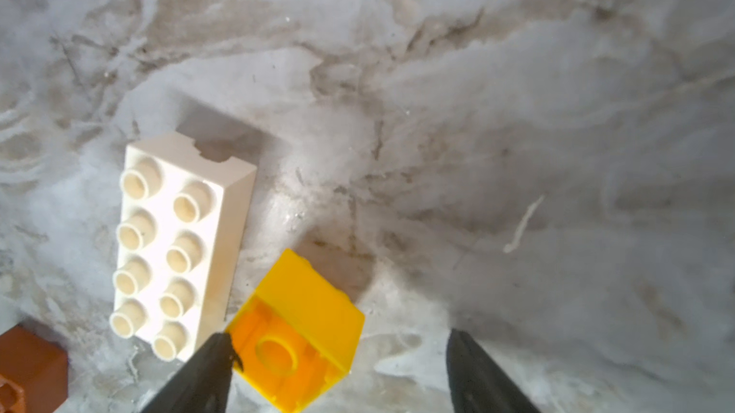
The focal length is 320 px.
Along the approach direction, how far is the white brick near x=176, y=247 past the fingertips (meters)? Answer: 0.008
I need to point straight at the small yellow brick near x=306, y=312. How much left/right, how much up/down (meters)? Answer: left: 0.011, then up: 0.011
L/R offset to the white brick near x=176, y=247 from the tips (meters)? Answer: left: 0.047
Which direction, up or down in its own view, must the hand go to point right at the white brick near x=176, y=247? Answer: up
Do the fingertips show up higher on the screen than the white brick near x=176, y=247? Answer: no
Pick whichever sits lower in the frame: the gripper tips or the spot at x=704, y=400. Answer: the spot at x=704, y=400
